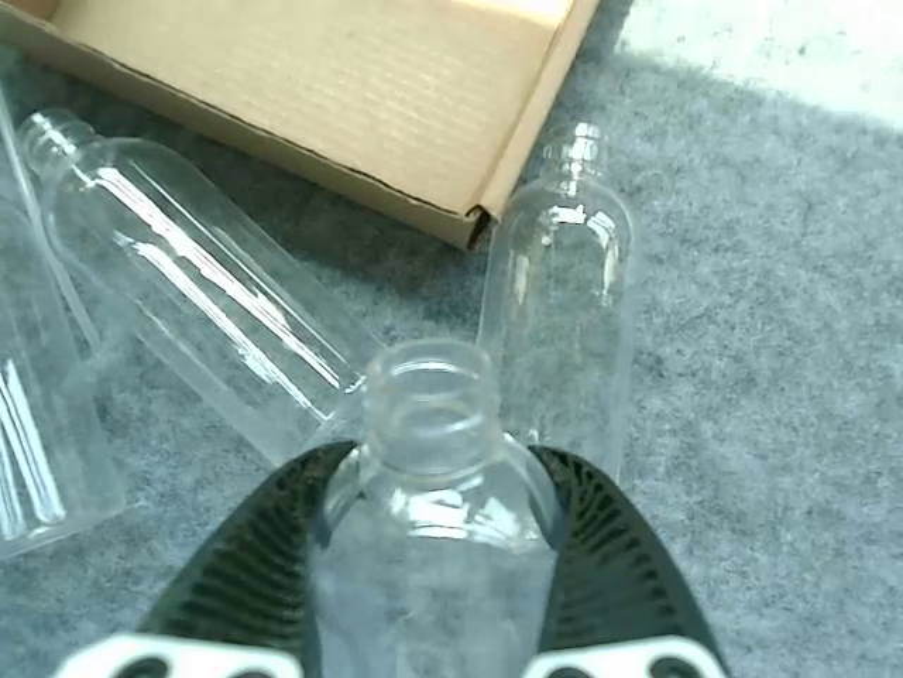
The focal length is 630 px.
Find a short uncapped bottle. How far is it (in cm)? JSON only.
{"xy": [558, 297], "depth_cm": 19.5}
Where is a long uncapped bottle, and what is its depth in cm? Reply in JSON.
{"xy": [199, 283], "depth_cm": 18.8}
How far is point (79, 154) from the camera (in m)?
0.188
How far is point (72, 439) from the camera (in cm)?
18.1
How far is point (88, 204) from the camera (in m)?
0.187
